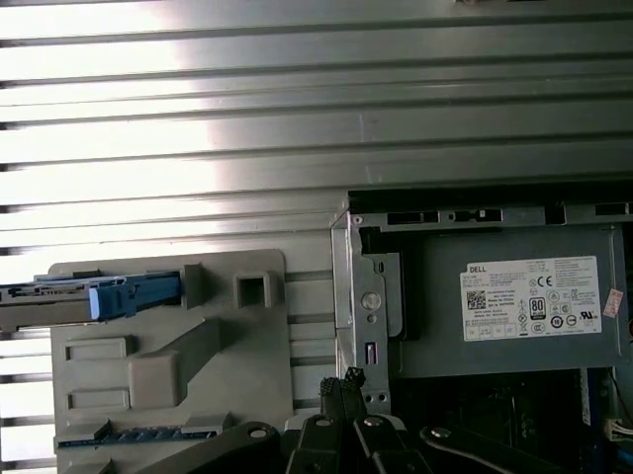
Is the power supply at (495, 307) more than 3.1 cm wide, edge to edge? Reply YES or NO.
YES

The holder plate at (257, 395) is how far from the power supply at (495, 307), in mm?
234 mm

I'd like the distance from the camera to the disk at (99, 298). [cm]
20.2 cm

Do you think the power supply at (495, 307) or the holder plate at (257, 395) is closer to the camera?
The power supply

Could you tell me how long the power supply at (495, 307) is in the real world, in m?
0.114 m

